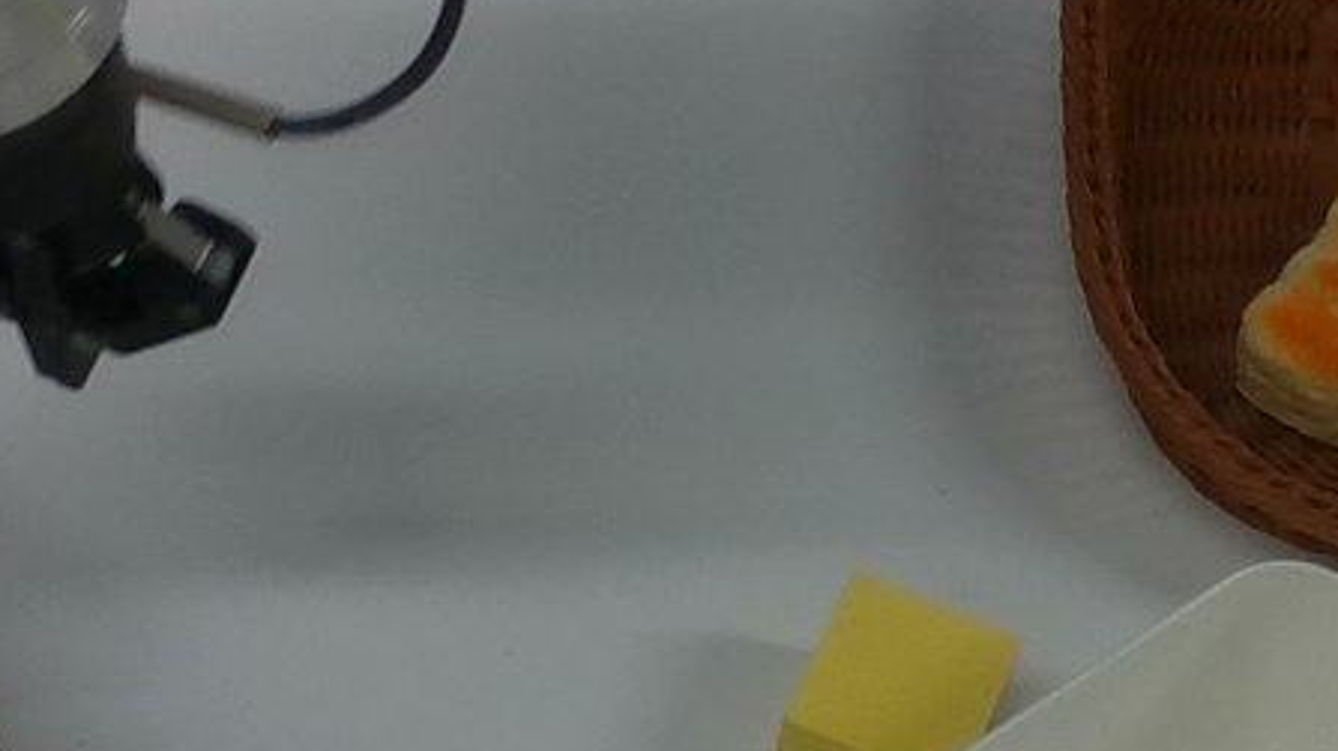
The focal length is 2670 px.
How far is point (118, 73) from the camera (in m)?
0.64
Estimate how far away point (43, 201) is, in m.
0.64
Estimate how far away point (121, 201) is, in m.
0.67
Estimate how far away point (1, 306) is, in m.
0.74
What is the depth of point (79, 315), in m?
0.73
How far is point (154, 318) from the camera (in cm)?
70.8
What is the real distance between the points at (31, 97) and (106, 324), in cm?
13.8
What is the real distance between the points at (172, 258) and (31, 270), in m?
0.04
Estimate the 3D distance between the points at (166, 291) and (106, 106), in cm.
7.2
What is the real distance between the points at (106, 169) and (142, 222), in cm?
3.2
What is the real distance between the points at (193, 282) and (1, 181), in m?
0.07
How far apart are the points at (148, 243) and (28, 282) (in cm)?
4.2
